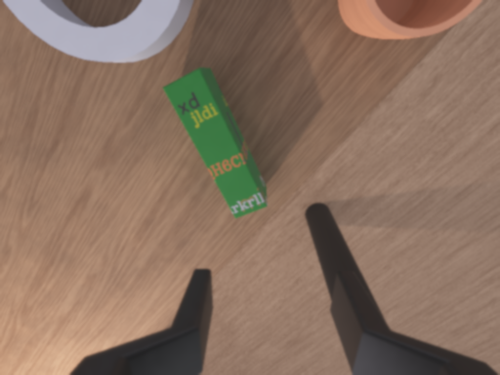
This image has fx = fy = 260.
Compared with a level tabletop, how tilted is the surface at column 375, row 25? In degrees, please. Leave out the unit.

88

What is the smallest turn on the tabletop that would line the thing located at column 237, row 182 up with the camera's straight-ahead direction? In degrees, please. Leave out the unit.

29

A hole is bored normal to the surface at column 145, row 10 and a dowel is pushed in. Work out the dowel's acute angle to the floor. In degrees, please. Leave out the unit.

90

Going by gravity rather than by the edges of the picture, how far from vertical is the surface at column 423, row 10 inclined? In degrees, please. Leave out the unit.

8

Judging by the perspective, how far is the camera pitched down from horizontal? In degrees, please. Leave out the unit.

65

